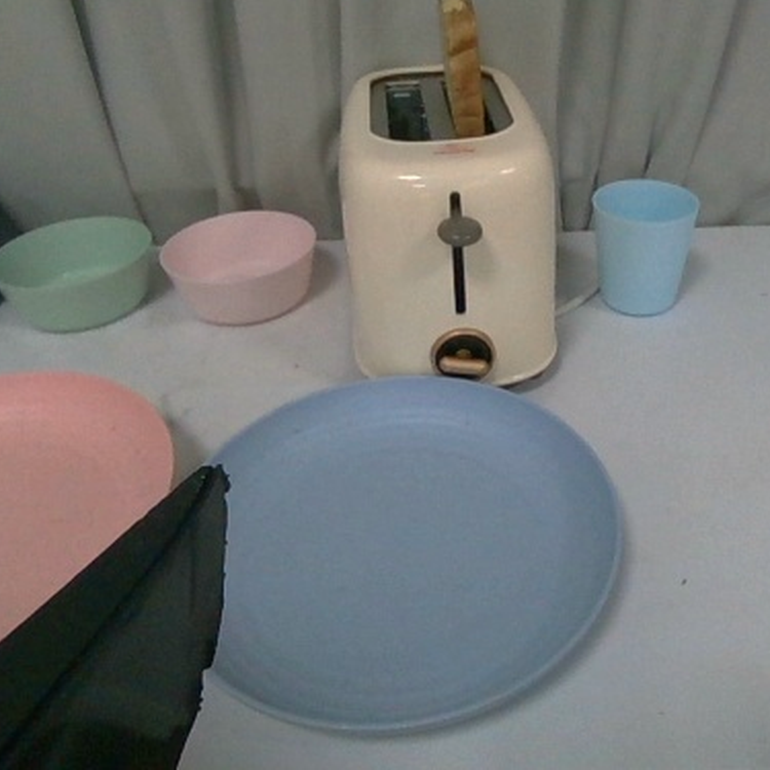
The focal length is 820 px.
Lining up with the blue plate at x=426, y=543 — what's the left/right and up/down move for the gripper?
Left 2.7 centimetres, down 26.1 centimetres
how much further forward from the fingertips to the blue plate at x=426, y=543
22.8 centimetres
